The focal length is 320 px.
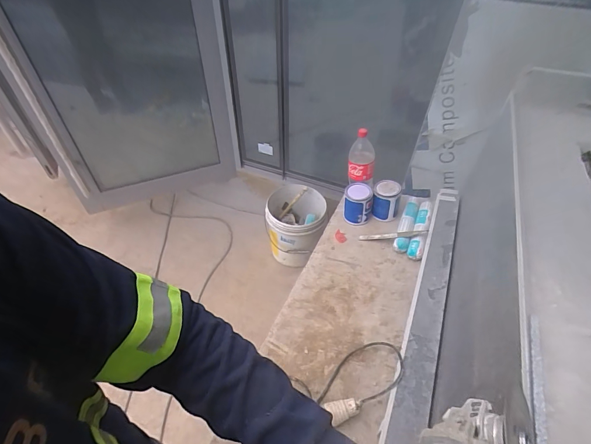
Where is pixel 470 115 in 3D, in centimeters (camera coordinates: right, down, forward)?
(67.9, -41.1, 126.0)

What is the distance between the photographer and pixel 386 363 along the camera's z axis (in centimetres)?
84.8

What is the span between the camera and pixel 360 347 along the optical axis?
880 mm

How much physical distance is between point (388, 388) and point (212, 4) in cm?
159.5

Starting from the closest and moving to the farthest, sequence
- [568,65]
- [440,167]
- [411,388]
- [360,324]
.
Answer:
[411,388] < [360,324] < [568,65] < [440,167]

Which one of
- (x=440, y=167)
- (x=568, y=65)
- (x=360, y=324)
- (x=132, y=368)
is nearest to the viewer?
(x=132, y=368)

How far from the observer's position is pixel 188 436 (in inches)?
48.56

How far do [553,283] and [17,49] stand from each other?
1.931m

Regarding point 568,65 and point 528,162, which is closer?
point 528,162

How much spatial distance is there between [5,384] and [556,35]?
1.527 meters

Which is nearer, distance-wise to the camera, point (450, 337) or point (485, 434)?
point (485, 434)

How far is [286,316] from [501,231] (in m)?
0.725

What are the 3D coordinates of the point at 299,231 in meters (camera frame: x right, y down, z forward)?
(0.021, 0.043, 1.556)

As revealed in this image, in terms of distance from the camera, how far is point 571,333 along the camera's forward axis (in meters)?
0.475

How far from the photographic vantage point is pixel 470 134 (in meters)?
1.291

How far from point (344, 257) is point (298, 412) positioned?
0.835 metres

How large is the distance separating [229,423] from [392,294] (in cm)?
78.6

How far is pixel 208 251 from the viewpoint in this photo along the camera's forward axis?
79.59 inches

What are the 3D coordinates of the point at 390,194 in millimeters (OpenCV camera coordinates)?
(343, -100, 1168)

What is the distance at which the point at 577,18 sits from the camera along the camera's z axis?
103.5 centimetres

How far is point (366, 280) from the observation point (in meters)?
1.039

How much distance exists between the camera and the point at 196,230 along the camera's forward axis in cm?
208.3
